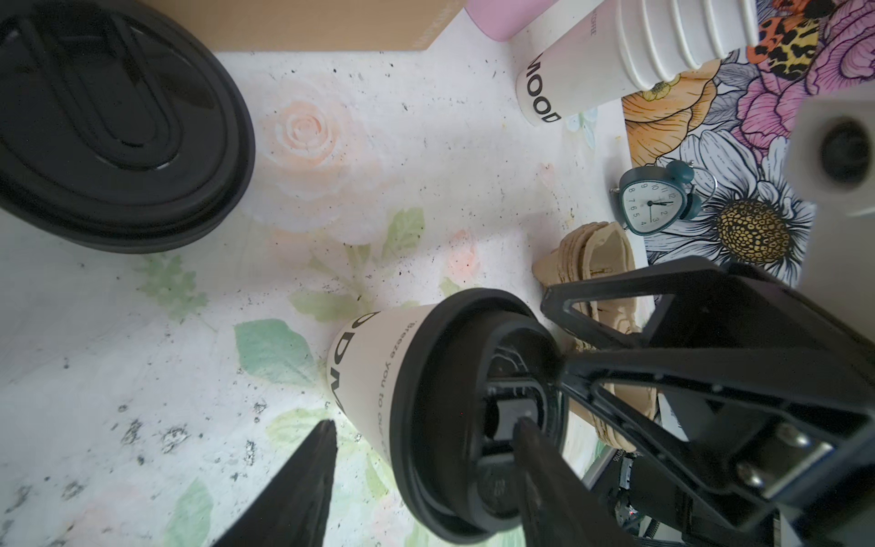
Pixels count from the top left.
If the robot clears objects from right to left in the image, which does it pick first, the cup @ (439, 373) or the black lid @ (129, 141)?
the cup
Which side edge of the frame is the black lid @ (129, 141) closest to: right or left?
left
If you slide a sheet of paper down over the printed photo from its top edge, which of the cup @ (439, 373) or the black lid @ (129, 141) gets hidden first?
the black lid
